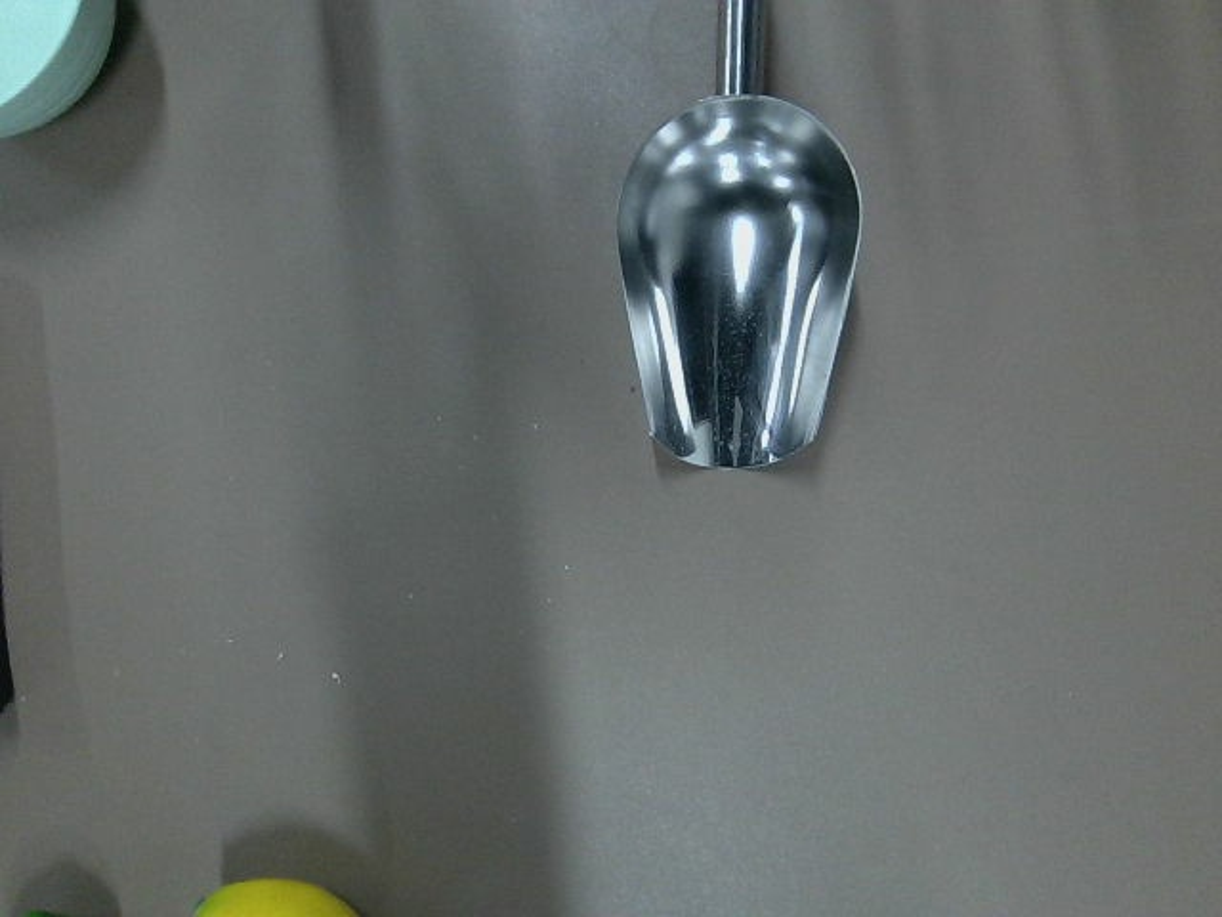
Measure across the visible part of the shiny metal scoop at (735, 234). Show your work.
Real size ≈ 9.6 cm
Endpoints: (617, 234), (860, 234)
Size in the image = 860 - 617 = 243 px
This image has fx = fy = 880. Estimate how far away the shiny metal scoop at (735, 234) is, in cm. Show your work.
Distance from the camera = focal length × real size / size in the image = 880 × 9.6 / 243 = 34.8 cm
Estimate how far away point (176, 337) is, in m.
0.404
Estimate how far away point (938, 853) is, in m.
0.372
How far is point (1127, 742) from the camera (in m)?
0.369
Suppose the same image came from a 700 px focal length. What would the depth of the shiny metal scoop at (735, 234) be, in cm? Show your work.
Distance from the camera = focal length × real size / size in the image = 700 × 9.6 / 243 = 27.7 cm
